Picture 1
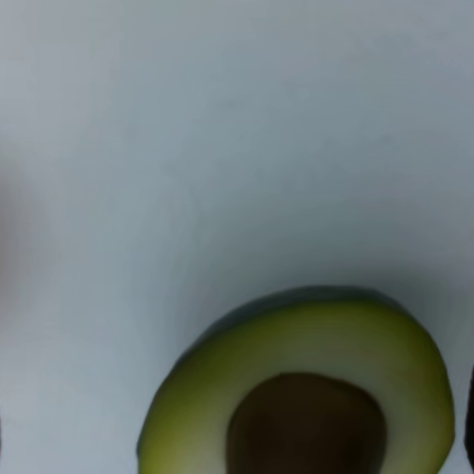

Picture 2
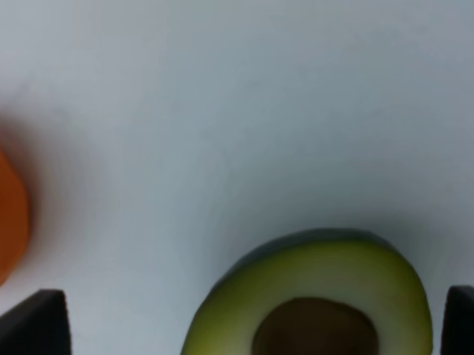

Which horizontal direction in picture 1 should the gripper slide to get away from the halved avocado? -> left
